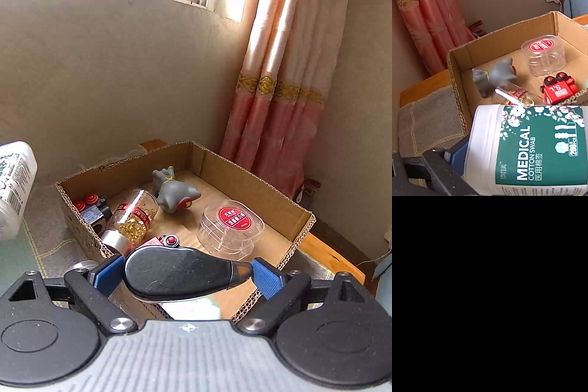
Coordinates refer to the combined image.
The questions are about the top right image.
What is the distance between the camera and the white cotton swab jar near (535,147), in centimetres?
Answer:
11.6
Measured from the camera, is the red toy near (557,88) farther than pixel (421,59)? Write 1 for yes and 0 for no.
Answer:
0
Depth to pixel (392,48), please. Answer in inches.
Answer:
21.1
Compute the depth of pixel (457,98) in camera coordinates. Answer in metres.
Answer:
0.306
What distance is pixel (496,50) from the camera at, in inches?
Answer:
17.5
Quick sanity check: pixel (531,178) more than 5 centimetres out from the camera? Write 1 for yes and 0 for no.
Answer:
1
